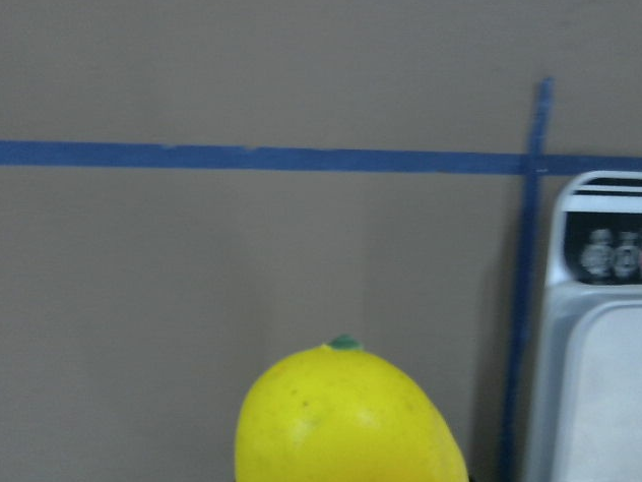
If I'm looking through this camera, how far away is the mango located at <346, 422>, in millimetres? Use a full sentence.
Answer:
Seen from the camera, the mango located at <346, 422> lies at a depth of 117 mm.
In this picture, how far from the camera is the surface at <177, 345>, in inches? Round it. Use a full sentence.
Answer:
The surface at <177, 345> appears at a camera distance of 9 in.
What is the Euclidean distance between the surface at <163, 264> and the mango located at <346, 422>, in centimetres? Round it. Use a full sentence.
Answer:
The actual distance between the surface at <163, 264> and the mango located at <346, 422> is close to 14 cm.
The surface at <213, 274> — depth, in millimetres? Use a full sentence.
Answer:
The camera is separated from the surface at <213, 274> by 226 mm.
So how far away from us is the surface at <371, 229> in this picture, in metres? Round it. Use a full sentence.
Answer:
Measured from the camera, the surface at <371, 229> is 0.23 m away.
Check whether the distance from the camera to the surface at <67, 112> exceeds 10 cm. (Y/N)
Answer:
Y
